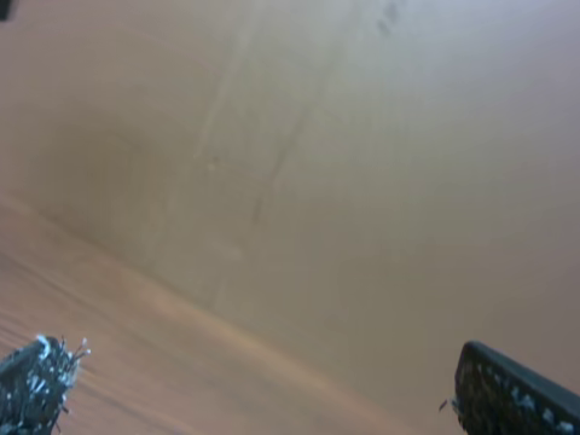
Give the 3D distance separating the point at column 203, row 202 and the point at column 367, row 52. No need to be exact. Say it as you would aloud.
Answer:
fourteen inches
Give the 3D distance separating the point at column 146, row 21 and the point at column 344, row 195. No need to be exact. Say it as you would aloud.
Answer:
seventeen inches
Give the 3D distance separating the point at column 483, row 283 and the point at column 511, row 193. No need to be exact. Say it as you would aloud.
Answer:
five inches
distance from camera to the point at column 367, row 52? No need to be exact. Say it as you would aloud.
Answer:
twenty-three inches
